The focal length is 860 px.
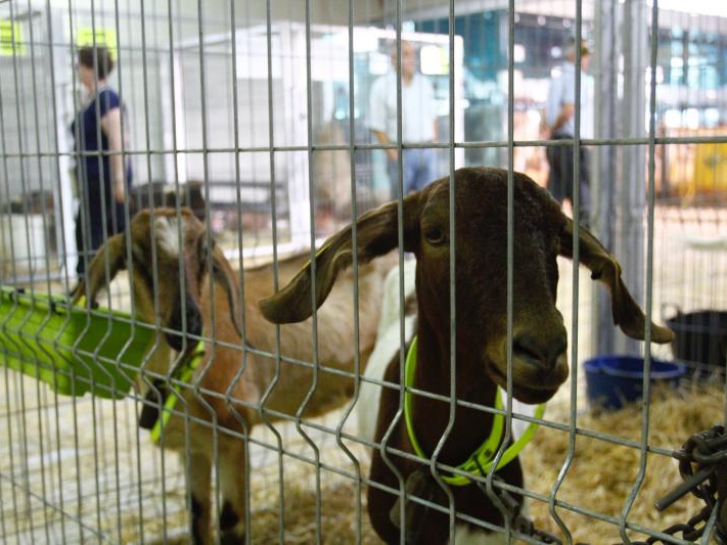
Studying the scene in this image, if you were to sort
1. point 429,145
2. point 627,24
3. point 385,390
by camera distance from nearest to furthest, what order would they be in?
point 429,145 → point 385,390 → point 627,24

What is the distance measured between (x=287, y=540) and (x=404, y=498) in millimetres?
2414

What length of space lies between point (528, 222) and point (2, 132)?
188cm

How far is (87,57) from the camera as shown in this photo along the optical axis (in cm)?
518

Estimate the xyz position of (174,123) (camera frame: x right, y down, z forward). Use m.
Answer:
(-0.44, -0.35, 2.01)

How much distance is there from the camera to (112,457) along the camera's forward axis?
4817 mm

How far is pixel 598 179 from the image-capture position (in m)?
5.15

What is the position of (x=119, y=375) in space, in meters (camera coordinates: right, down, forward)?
(-0.78, 0.33, 2.74)

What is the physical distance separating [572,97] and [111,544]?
5.58 metres

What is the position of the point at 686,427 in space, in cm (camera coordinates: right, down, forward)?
(175, 84, 462)

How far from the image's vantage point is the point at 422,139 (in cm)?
717

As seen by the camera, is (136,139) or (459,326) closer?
(459,326)

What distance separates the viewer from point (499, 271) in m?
1.64

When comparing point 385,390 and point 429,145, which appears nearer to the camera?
point 429,145

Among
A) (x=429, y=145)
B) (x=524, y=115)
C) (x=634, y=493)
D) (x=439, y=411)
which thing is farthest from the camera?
(x=524, y=115)

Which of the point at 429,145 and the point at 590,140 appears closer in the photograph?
the point at 590,140

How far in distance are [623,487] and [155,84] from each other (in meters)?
6.31

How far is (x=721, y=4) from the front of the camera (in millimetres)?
4756

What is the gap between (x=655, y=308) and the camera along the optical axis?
8.14m

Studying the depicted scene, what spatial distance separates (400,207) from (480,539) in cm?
110

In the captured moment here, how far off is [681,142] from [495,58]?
1036cm

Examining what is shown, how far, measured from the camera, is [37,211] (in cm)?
731

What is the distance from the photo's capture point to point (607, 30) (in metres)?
5.09
